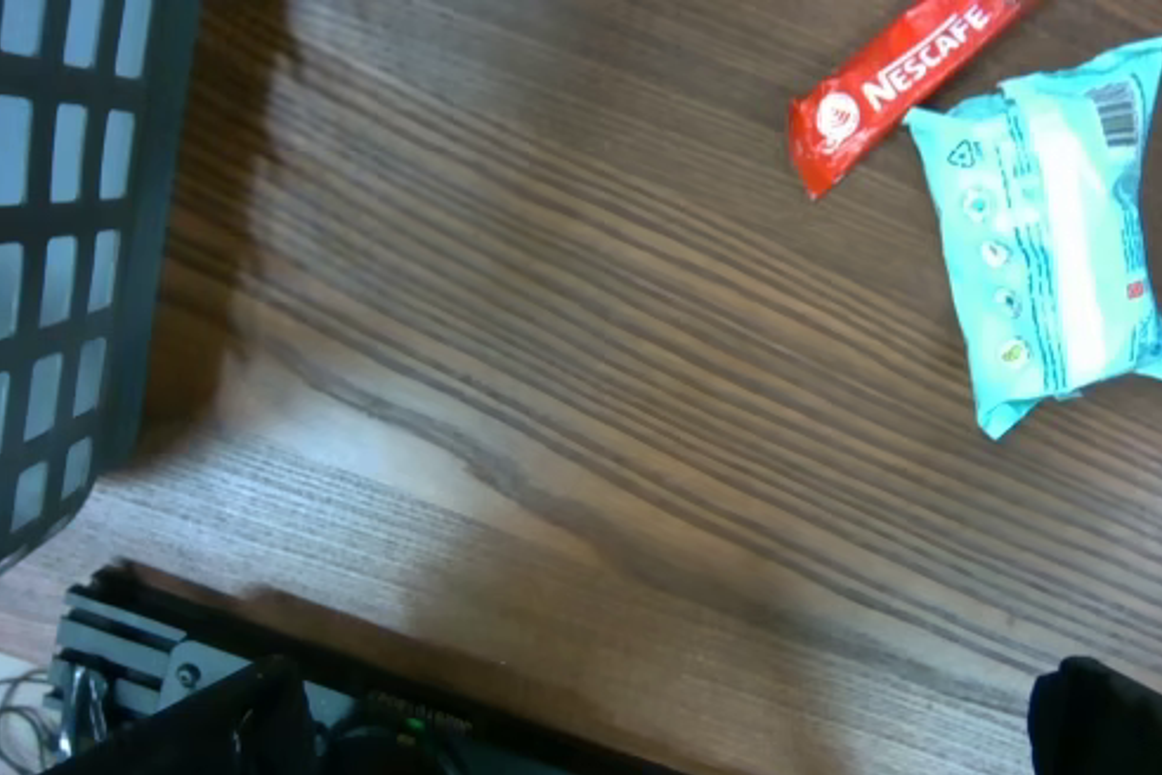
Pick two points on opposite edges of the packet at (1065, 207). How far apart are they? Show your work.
True size ≈ 10.3 cm
Endpoints: (1034, 77), (1107, 376)
Size in pixels = sqrt((1107 - 1034)^2 + (376 - 77)^2) = 308 px
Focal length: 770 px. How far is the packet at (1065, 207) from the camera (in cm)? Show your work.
Distance = focal length * true size / size in pixels = 770 * 10.3 / 308 = 25.8 cm
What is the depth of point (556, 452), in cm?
31.4
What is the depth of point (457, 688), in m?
0.34
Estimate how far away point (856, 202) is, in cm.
28.7
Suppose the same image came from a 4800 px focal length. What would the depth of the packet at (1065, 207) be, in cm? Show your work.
Distance = focal length * true size / size in pixels = 4800 * 10.3 / 308 = 160.5 cm
